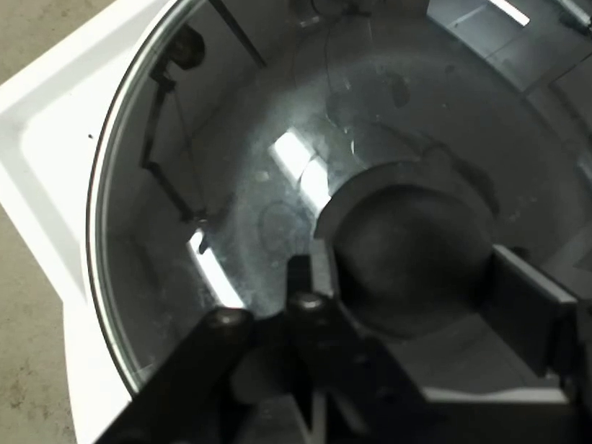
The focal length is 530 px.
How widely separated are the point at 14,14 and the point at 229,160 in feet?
3.556

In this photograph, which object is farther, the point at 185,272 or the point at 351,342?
the point at 185,272

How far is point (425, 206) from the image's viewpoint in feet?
0.499

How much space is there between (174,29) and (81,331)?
0.694ft

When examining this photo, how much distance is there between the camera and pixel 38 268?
3.614 ft

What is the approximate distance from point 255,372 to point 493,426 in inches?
1.99

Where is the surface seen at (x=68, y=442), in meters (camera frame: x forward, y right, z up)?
(1.119, -0.471, -0.458)

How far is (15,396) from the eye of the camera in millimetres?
1129

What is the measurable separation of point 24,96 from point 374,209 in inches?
9.68

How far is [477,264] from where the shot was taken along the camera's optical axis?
0.495ft

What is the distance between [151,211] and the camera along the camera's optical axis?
0.219 meters

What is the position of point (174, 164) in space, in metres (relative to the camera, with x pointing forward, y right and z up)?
(0.220, -0.050, 0.024)

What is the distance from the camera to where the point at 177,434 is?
8.8cm

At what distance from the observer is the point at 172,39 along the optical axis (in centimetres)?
21.0

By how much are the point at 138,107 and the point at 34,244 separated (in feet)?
0.494

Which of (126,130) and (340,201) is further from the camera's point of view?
(126,130)

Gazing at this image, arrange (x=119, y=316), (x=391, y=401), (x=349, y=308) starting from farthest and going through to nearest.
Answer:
(x=119, y=316)
(x=349, y=308)
(x=391, y=401)

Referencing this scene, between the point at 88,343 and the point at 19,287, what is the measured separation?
889 millimetres

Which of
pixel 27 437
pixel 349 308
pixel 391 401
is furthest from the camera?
pixel 27 437

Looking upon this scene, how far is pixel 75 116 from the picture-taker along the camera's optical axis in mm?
325

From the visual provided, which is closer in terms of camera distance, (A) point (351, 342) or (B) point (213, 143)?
(A) point (351, 342)

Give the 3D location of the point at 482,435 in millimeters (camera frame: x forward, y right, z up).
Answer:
(87, 31, -35)

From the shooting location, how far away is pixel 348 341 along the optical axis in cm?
10.4
